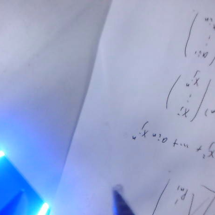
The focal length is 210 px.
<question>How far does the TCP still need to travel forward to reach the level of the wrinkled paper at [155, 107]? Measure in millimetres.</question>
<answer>Along the tool axis, the wrinkled paper at [155, 107] sits beyond the tool tip by 63 millimetres.</answer>
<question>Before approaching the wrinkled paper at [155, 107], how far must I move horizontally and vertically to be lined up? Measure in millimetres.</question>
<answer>Relative to where the gripper currently aims, the wrinkled paper at [155, 107] lies 53 millimetres right and 9 millimetres up.</answer>
